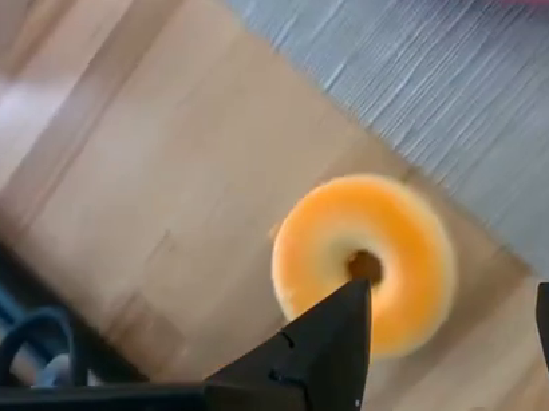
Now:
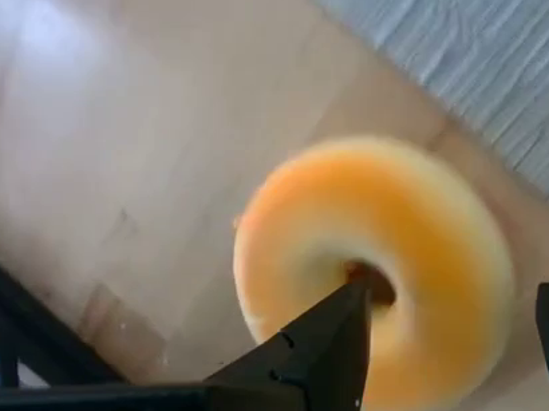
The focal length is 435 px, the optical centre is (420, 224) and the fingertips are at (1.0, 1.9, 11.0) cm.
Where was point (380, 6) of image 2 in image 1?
[371, 102]
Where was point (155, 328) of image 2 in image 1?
[177, 327]
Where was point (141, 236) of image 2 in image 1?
[178, 253]
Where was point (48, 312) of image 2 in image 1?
[80, 320]
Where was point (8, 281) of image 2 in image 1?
[49, 297]
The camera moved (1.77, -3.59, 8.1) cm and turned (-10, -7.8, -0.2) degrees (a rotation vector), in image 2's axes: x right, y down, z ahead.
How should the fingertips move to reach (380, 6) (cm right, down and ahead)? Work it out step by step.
In image 1: (371, 102)
Lens distortion: small
Corrected for the turn = (371, 102) rotated by (10, 7.8, 0.2) degrees = (430, 16)
Disparity in x = 430 − 380 = 50 px
Pixels from centre = 430 − 420 = 10 px
Depth = (focal length × move right − pixels from centre × move ahead) / disparity = (435 × 1.77 − 10 × 8.1) / 50 = (769.95 − 81) / 50 = 688.95 / 50 = 13.8 cm
Right of the camera = (x − centre x) × depth / focal length = (380 − 420) × 13.8 / 435 = -1.3 cm
Down from the camera = (y − centre y) × depth / focal length = (6 − 224) × 13.8 / 435 = -6.9 cm
Offset = (right, down, depth) − fingertips = (-1.3, -6.9, 13.8) − (1.0, 1.9, 11.0) = (-2.3, -8.8, 2.8) cm
Between the fingers? no
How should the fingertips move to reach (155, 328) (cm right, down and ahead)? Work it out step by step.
In image 1: (177, 327)
Lens distortion: small
Corrected for the turn = (177, 327) rotated by (10, 7.8, 0.2) degrees = (254, 245)
Disparity in x = 254 − 155 = 99 px
Pixels from centre = 254 − 420 = -166 px
Depth = (focal length × move right − pixels from centre × move ahead) / disparity = (435 × 1.77 − (-166) × 8.1) / 99 = (769.95 − (-1344.6)) / 99 = 2114.55 / 99 = 21.4 cm
Right of the camera = (x − centre x) × depth / focal length = (155 − 420) × 21.4 / 435 = -13.0 cm
Down from the camera = (y − centre y) × depth / focal length = (328 − 224) × 21.4 / 435 = 5.1 cm
Offset = (right, down, depth) − fingertips = (-13.0, 5.1, 21.4) − (1.0, 1.9, 11.0) = (-14.0, 3.2, 10.4) cm
Between the fingers? no
